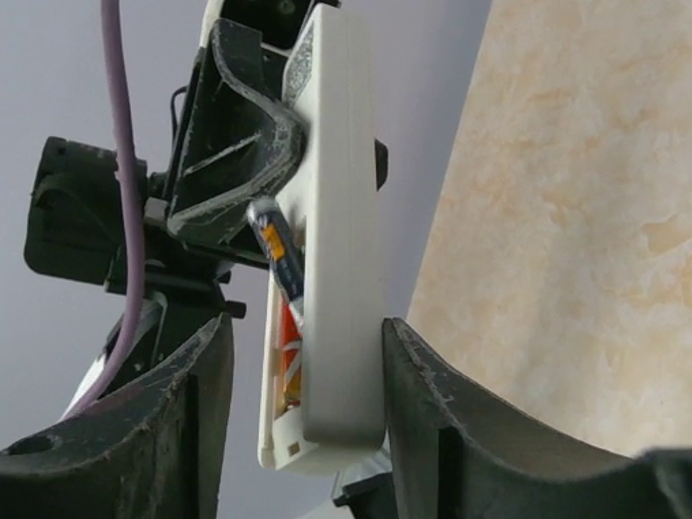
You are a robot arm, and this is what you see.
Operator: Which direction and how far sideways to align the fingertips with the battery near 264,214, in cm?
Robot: Left 1.3 cm.
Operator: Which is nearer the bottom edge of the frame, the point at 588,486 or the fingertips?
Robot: The point at 588,486.
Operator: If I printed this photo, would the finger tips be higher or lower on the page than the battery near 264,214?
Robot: Lower.
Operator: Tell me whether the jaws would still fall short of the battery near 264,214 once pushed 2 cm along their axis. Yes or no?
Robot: Yes.
